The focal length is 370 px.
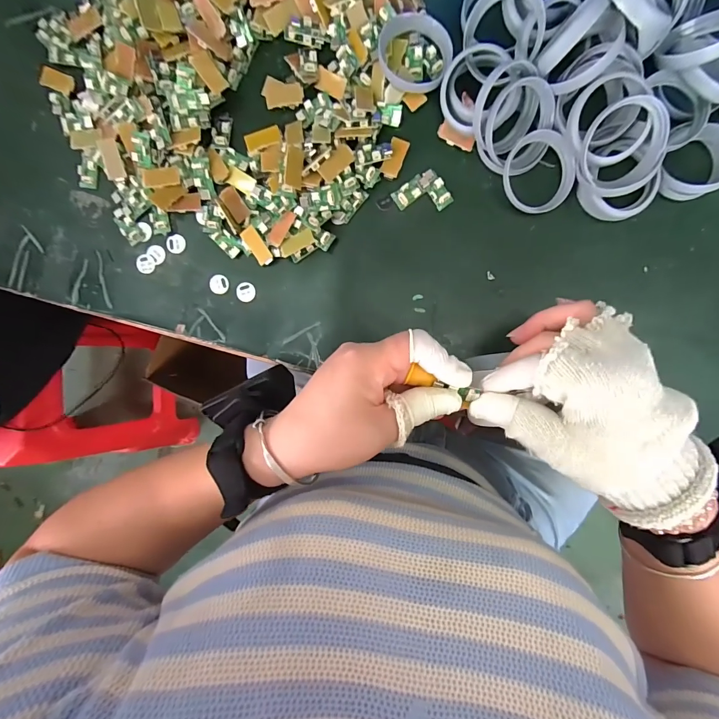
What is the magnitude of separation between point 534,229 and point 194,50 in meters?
0.327

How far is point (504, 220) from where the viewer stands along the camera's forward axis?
322 millimetres

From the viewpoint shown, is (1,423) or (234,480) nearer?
(234,480)

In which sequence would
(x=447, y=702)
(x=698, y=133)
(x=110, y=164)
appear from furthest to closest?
(x=110, y=164) → (x=698, y=133) → (x=447, y=702)

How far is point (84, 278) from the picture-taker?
36.6 cm

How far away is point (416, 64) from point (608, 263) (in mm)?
235

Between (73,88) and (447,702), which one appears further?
(73,88)

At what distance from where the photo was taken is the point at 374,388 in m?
0.218

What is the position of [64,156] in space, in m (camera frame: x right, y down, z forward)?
(-0.265, -0.181, 0.375)

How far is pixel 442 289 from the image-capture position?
0.325 meters

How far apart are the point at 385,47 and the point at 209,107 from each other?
0.158 m

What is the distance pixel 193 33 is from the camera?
343 mm

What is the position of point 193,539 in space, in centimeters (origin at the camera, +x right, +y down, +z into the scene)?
(-12.5, 14.0, 28.1)

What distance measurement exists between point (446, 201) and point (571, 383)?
204 millimetres

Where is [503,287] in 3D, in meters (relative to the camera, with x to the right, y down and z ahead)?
(0.129, -0.061, 0.319)

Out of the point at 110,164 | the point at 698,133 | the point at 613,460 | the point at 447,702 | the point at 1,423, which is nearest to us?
the point at 447,702

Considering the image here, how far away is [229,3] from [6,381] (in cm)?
61.5

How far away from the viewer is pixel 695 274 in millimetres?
303

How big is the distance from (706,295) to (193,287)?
46.1 centimetres

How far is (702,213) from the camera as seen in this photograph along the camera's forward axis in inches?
11.80

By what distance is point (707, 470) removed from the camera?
0.184 metres

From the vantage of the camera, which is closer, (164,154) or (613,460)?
(613,460)

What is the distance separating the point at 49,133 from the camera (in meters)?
0.380
